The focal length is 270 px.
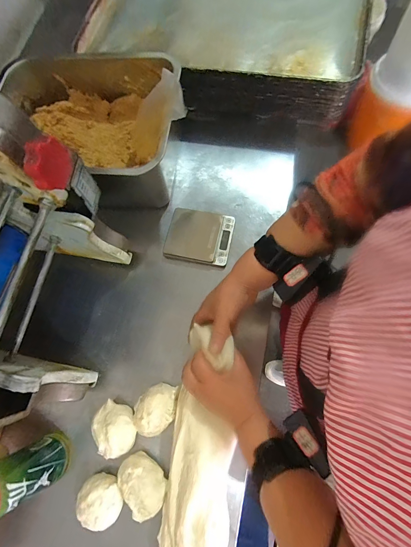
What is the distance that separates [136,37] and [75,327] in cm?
65.8

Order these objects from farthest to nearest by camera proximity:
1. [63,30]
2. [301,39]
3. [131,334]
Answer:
[63,30], [301,39], [131,334]

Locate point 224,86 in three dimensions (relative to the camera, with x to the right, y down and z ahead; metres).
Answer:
(0.039, -0.382, 0.552)

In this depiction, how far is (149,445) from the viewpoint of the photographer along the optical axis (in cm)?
44.6

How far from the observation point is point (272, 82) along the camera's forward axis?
52.1cm

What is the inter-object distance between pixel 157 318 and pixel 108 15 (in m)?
0.686

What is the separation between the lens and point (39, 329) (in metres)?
0.497

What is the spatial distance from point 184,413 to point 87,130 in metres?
0.566

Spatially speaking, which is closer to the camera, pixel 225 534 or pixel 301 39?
pixel 225 534

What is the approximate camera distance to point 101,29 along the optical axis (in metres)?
0.620

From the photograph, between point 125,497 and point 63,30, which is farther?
point 63,30

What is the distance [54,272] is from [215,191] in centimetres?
35.9

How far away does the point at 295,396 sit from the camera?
0.438 meters

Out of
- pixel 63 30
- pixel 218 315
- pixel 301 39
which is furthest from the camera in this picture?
pixel 63 30

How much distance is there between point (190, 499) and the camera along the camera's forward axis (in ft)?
1.226

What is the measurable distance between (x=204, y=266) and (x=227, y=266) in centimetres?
4.5

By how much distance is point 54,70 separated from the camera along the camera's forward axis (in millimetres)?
531

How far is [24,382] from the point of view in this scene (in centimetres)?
31.6

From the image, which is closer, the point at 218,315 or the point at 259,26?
the point at 218,315

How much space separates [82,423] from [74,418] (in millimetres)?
17

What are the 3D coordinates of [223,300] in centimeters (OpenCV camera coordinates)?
(2.6, 3.9, 38.5)

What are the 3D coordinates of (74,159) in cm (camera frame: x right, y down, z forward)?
(-15.2, -13.2, 31.4)

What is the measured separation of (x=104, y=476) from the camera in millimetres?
426
